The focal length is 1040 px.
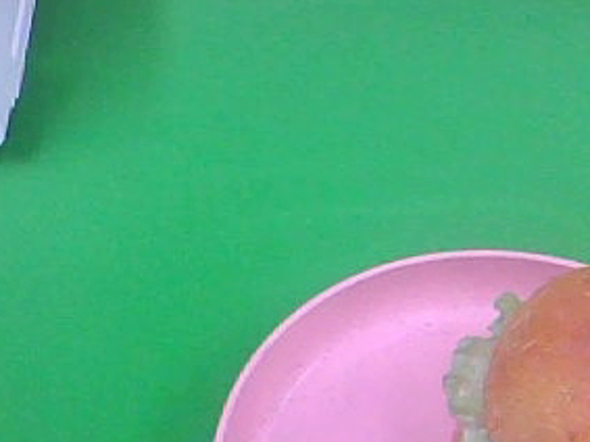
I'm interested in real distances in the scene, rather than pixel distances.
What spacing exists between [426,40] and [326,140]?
3.68 inches

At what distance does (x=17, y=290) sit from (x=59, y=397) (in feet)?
0.212

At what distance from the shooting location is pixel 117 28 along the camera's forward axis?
593 mm

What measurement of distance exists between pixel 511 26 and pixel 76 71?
23.7 cm

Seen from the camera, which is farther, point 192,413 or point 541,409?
point 192,413

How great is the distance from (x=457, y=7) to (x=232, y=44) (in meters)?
0.126

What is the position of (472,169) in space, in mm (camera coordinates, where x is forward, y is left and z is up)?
(509, -84, 24)

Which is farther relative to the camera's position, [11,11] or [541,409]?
[11,11]

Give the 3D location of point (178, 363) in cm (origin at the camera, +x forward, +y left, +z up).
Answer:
(43.5, 4.9, -6.0)

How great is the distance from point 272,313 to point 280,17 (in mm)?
210

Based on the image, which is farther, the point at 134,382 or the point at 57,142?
the point at 57,142

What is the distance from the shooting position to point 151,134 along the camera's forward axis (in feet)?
1.745

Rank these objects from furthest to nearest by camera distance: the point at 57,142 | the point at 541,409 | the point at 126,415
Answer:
the point at 57,142 > the point at 126,415 > the point at 541,409

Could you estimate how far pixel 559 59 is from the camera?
562mm

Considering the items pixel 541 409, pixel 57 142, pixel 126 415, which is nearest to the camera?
pixel 541 409

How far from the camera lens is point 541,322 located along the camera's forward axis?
332mm

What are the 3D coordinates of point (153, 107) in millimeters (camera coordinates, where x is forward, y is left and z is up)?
(546, 74, 60)

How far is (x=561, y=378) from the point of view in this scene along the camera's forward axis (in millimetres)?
314

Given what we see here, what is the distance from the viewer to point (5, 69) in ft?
1.682

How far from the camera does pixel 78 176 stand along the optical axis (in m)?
0.513

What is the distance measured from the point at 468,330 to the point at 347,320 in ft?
0.166

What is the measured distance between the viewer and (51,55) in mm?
579

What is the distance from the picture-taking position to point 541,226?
1.585 ft
